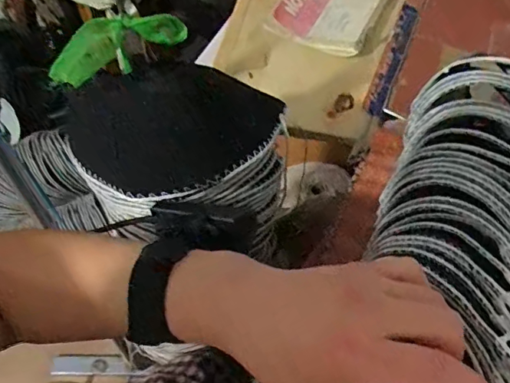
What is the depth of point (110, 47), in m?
0.306
